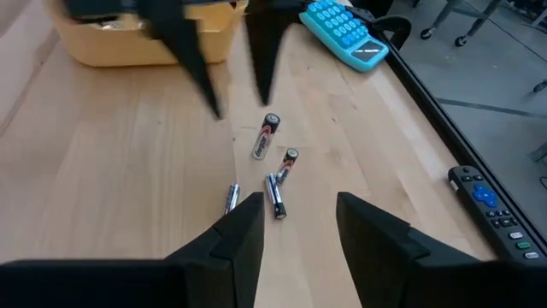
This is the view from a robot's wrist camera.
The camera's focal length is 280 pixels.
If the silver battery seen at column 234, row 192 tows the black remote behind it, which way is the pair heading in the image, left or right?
Left.
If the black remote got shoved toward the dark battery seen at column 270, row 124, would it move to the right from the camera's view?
No.
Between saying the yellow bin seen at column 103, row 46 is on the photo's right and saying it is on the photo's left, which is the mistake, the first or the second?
The first.
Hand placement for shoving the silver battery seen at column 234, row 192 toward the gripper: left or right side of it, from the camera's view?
Left.
